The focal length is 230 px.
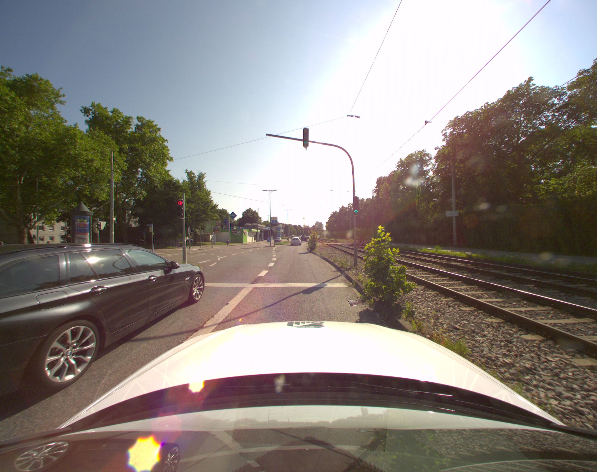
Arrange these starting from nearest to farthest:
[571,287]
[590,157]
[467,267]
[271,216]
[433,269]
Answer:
[571,287], [467,267], [433,269], [590,157], [271,216]

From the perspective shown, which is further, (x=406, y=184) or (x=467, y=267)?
(x=406, y=184)

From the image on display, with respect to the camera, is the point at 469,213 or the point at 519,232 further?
the point at 469,213

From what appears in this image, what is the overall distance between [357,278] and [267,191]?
29666 mm

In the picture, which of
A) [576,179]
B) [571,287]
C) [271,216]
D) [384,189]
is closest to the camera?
[571,287]

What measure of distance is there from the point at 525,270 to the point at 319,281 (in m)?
7.68

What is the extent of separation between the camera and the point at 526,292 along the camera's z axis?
563 cm

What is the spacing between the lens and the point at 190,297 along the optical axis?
202 inches

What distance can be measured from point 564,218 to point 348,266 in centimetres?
1255

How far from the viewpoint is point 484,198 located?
2140 centimetres

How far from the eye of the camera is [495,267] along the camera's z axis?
376 inches

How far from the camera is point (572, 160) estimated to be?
16.5 meters

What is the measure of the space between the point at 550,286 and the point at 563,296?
1032mm

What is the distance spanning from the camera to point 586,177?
1638 cm

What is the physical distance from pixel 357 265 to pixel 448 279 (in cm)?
375

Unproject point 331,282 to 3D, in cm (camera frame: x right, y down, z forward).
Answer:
(110, 154, 759)

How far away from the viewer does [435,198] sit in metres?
32.6

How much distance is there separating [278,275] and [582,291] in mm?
8453

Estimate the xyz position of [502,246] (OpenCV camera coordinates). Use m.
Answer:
(14.76, 0.79, 16.14)

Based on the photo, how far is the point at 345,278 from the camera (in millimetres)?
8228

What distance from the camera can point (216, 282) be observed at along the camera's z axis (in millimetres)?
7764

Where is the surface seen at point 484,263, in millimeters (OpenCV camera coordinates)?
(9150, 1325, 11009)

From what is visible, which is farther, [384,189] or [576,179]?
[384,189]
